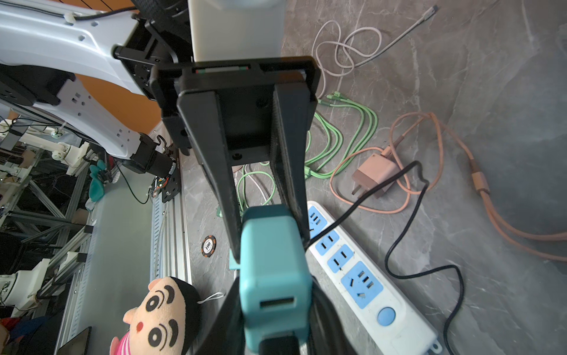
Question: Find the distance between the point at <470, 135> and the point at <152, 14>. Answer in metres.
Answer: 0.36 metres.

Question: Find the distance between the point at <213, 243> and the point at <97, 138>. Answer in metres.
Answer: 0.33 metres.

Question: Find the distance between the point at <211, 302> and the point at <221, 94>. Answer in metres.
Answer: 0.37 metres.

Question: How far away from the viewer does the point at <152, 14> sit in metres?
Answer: 0.15 metres.

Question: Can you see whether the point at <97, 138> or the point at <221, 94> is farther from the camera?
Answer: The point at <97, 138>.

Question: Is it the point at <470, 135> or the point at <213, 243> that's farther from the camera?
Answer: The point at <213, 243>.

